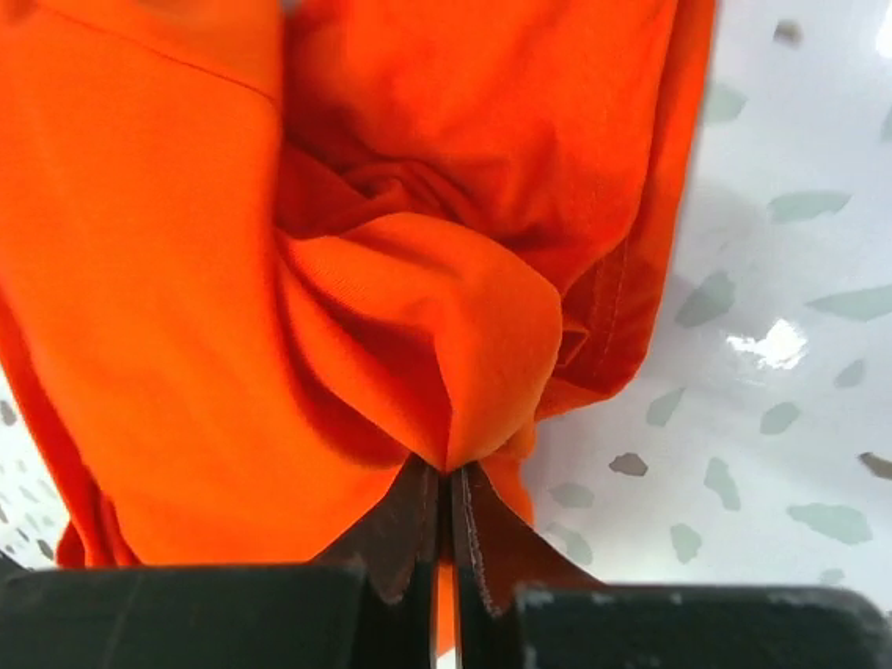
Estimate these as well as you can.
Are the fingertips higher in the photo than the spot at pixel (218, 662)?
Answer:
Yes.
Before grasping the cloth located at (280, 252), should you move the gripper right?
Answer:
No.
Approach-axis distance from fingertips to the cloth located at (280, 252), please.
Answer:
Around 4.0 cm.
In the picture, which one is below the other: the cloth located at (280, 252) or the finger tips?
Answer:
The finger tips.
